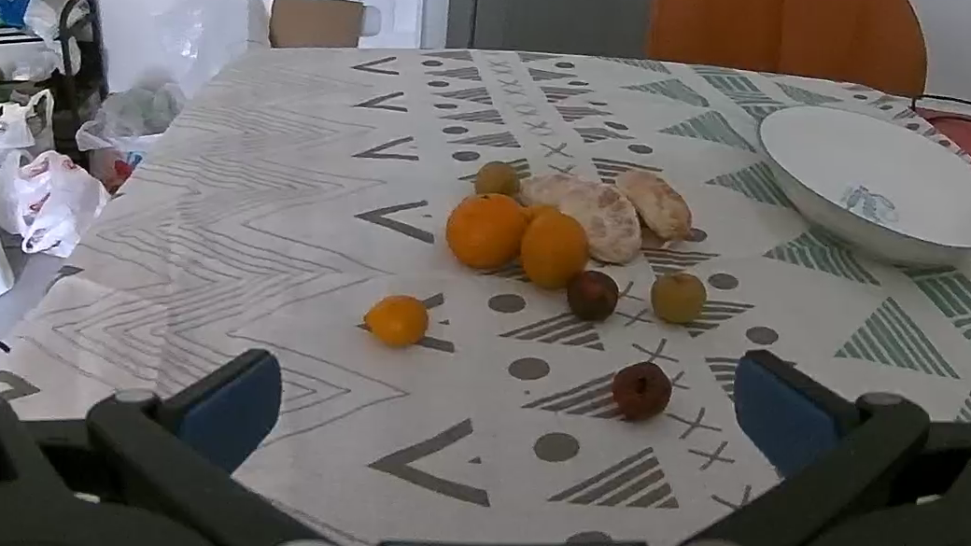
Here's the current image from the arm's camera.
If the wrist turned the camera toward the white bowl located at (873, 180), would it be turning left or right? Right.
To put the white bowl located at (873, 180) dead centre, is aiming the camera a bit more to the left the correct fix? No.
